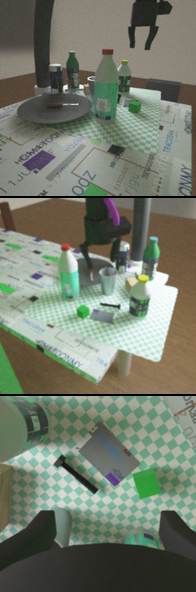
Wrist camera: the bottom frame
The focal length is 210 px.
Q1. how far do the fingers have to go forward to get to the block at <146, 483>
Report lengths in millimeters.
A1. 171 millimeters

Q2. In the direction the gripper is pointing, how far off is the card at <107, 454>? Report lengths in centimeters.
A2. 20.3 centimeters

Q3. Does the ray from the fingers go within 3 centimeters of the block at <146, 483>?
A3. no

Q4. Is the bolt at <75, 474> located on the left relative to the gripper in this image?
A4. yes

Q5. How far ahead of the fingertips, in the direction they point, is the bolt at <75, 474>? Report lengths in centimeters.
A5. 19.3 centimeters

